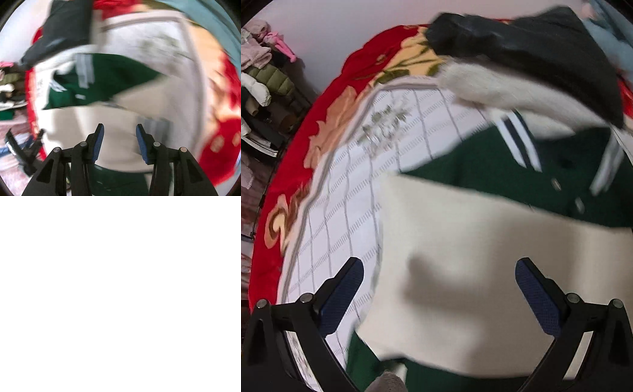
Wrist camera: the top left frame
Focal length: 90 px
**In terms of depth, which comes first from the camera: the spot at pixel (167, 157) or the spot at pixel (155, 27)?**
spot at pixel (167, 157)

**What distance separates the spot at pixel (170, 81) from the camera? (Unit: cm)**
17.3

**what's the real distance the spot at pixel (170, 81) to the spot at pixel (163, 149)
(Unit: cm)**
15.2

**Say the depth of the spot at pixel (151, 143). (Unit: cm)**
7.6

